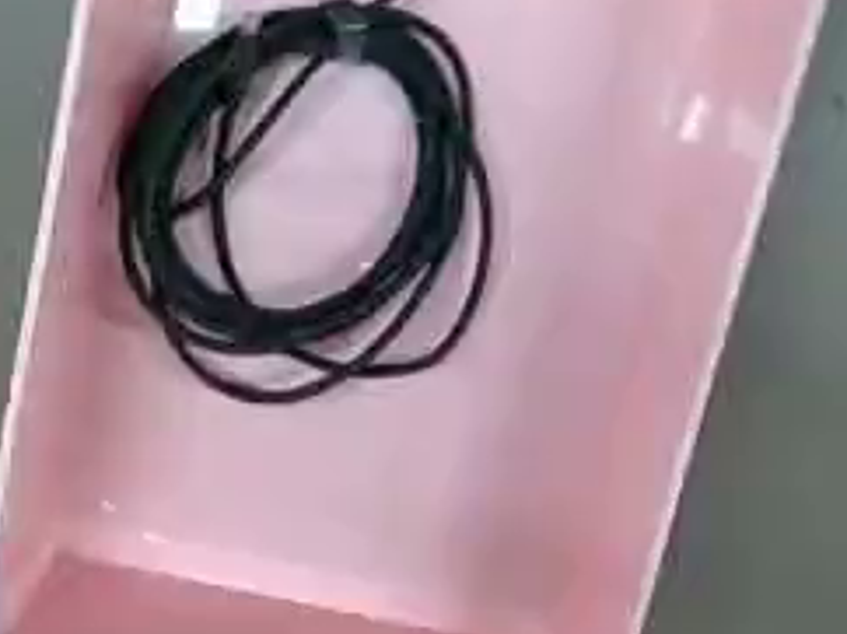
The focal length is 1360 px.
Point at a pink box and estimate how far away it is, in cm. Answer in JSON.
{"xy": [414, 562], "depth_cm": 59.8}
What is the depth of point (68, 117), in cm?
46.2
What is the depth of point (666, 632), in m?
0.605
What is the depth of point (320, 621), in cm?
58.6
